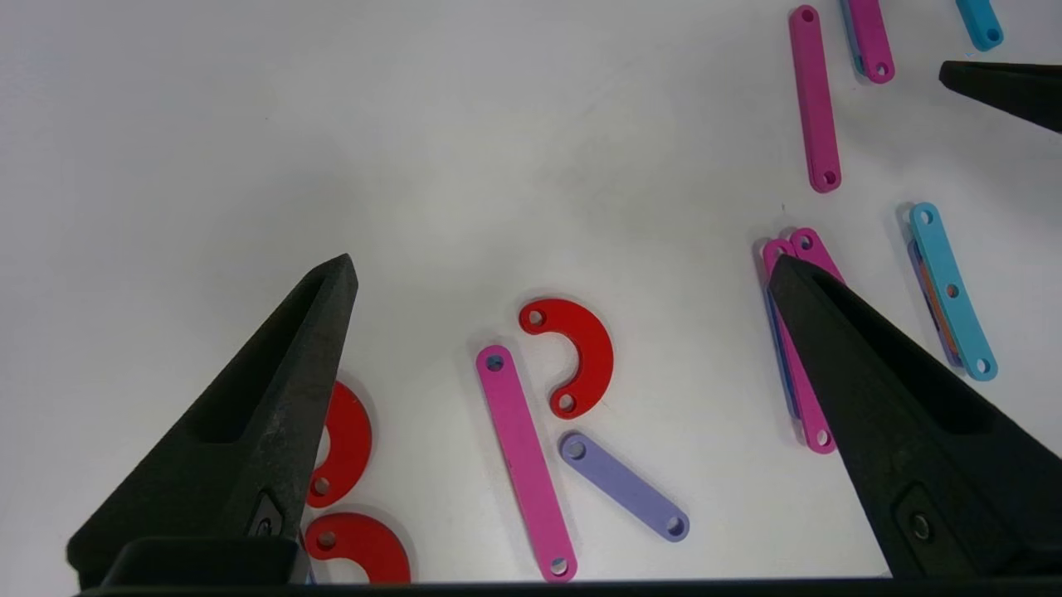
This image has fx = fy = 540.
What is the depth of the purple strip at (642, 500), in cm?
30.9
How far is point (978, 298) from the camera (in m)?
0.354
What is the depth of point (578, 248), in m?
0.316
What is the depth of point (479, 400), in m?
0.296
